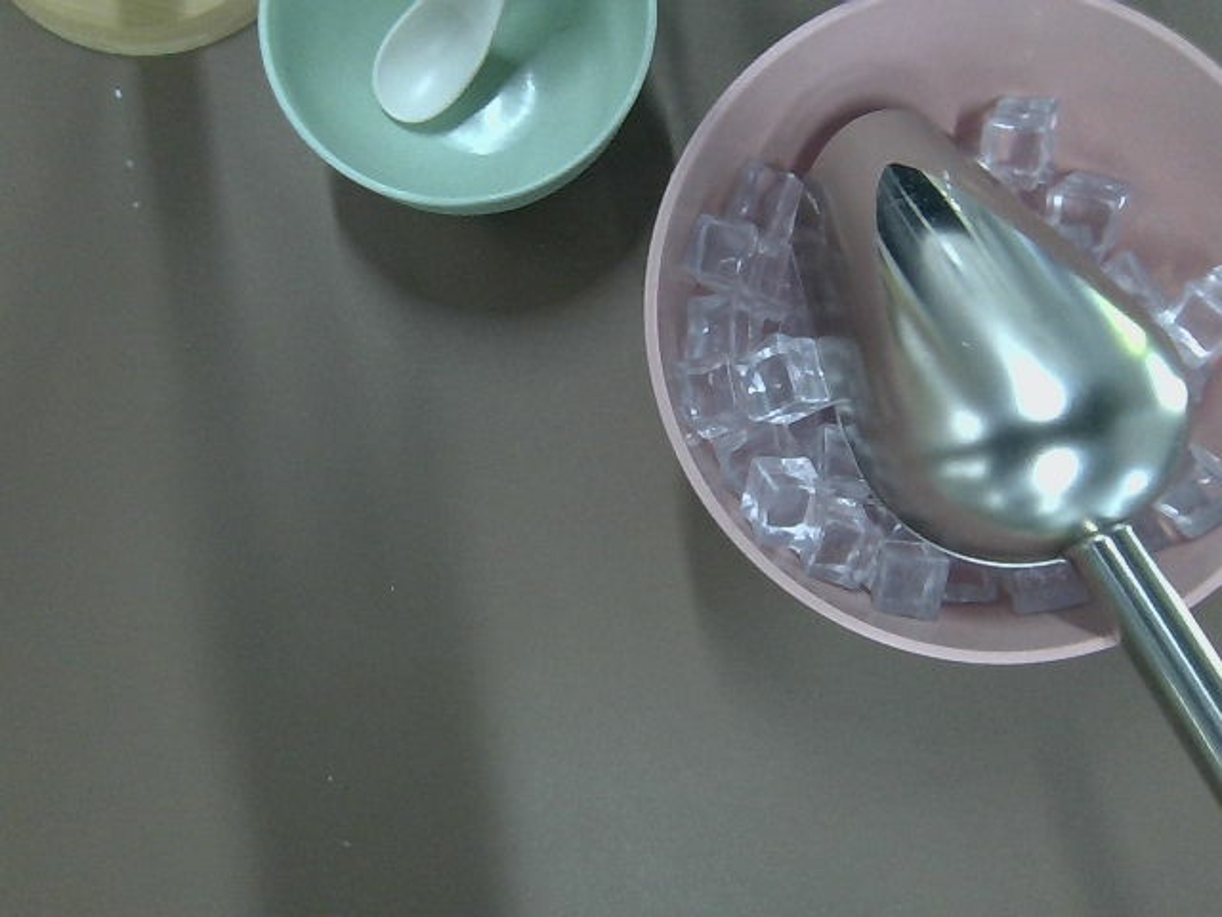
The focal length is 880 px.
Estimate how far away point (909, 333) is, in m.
0.268
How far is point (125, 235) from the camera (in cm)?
35.3
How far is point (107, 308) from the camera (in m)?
0.351
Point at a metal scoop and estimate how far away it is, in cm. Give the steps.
Location: (1016, 415)
Endpoints: (953, 550), (1151, 321)
Size in pixels = sqrt((1151 - 953)^2 + (550 - 321)^2) = 303 px
Real size: about 8.5 cm
Distance = focal length * real size / size in pixels = 880 * 8.5 / 303 = 24.7 cm
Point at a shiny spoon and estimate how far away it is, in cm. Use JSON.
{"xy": [430, 56], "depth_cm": 34.2}
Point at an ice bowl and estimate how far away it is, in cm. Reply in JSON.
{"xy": [1138, 94], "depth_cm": 27.7}
